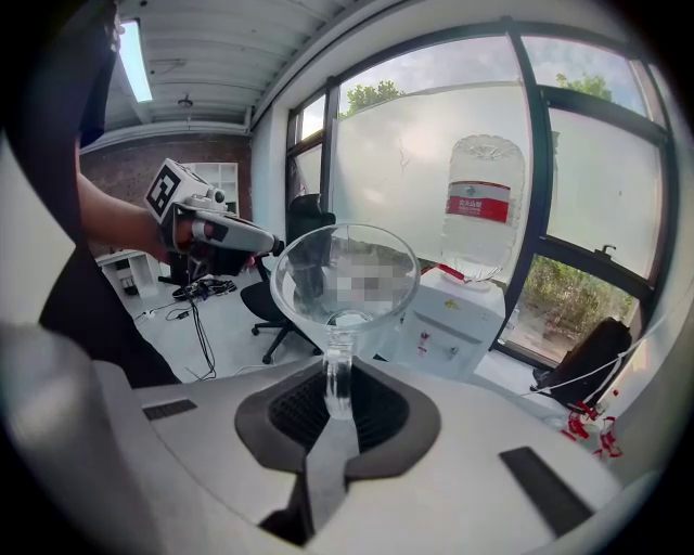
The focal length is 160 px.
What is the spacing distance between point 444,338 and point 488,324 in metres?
0.165

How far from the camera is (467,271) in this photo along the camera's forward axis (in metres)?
0.447

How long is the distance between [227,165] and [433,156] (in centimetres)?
315.6

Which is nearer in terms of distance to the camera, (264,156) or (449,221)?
(449,221)

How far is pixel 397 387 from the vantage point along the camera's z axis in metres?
0.064

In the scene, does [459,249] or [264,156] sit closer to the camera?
[459,249]

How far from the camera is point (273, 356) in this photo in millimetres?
1154

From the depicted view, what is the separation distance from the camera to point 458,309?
430mm

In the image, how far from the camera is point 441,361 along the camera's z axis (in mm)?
521

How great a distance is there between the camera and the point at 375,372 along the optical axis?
0.080 meters

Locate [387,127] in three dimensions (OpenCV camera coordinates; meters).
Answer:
(0.322, -1.187, 1.027)

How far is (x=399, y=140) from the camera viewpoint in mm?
1000

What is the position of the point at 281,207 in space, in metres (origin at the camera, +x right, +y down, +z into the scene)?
(-0.998, -1.023, 2.271)

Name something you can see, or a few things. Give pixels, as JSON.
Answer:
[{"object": "white water dispenser", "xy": [454, 321]}, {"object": "cup", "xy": [345, 275]}]

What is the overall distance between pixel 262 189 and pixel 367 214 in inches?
74.34

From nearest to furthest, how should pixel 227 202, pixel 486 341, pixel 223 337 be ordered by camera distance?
pixel 486 341
pixel 223 337
pixel 227 202

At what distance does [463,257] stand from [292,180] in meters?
2.498

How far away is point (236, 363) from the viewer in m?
1.019
